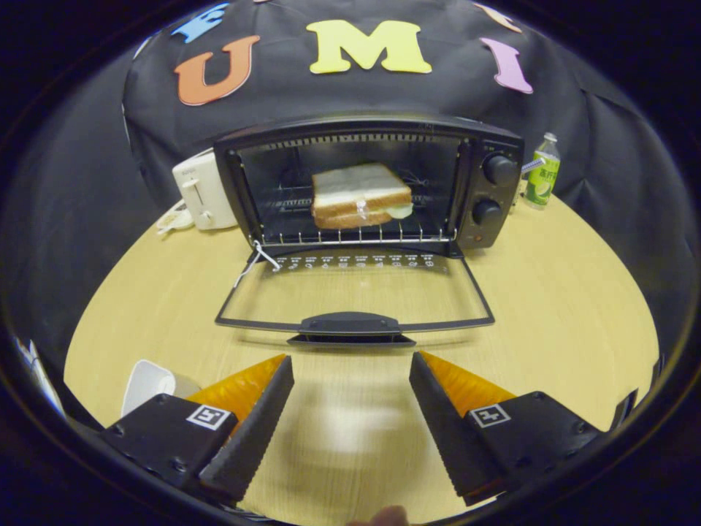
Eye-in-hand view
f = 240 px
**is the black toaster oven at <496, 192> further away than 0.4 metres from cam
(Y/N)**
N

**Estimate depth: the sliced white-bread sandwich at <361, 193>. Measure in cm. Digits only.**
23.8

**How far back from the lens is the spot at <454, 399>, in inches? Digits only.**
3.3

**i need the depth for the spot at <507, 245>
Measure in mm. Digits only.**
312

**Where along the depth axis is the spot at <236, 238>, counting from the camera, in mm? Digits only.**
369

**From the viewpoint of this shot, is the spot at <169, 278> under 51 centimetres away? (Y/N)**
Y

